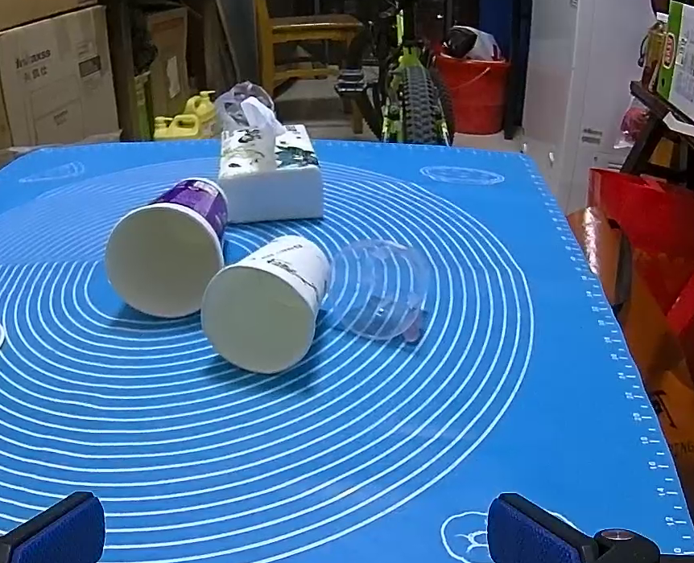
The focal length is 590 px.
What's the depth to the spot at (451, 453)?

approx. 11.8 in

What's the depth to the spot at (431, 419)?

approx. 12.7 in

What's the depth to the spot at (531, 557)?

approx. 4.2 in

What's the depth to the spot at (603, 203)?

approx. 44.1 in

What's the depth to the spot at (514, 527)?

approx. 4.5 in

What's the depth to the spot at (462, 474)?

approx. 11.3 in

